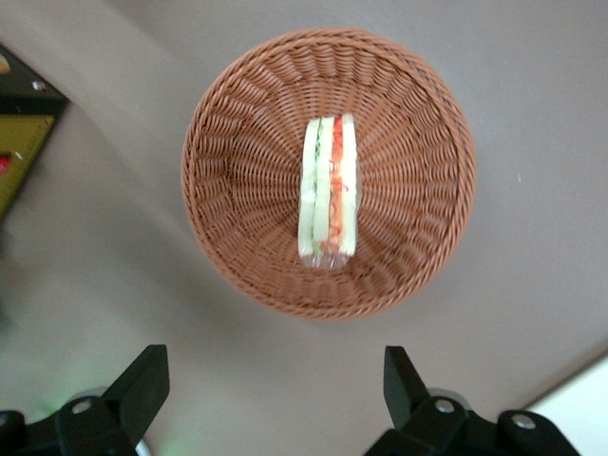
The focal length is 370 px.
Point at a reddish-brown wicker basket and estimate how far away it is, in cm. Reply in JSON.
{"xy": [241, 161], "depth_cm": 41.2}
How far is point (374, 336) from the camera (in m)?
0.472
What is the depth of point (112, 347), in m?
0.519
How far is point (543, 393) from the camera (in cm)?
47.2
